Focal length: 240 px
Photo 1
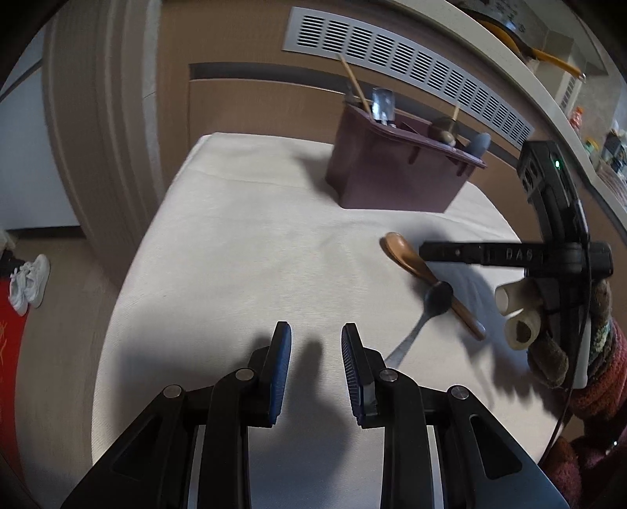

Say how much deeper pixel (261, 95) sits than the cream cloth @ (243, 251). 118 millimeters.
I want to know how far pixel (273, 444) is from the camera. 104 millimeters.
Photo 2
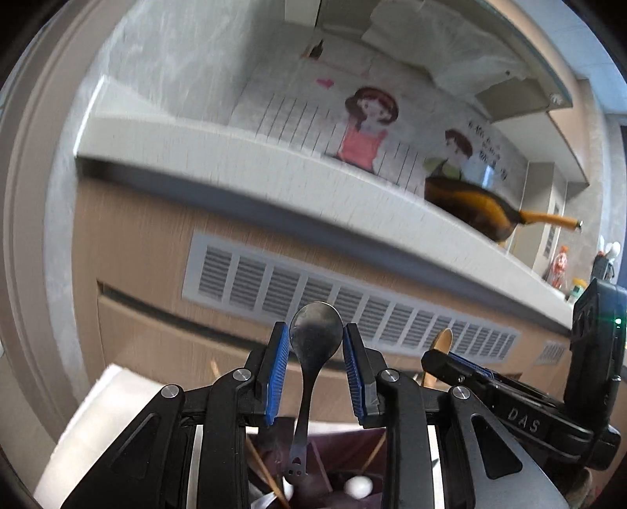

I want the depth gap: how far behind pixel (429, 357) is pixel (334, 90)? 534 millimeters.
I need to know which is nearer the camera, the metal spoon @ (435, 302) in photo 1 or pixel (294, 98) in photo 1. The metal spoon @ (435, 302) in photo 1.
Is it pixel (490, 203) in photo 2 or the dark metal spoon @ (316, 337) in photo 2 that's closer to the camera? The dark metal spoon @ (316, 337) in photo 2.
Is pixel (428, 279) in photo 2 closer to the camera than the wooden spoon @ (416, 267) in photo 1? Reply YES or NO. NO.
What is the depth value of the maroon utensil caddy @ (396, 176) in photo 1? 234 millimeters.
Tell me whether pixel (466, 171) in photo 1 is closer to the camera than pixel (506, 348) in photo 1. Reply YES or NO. NO.
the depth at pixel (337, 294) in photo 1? 181 millimeters.
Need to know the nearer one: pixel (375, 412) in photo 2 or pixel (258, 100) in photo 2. Pixel (375, 412) in photo 2.
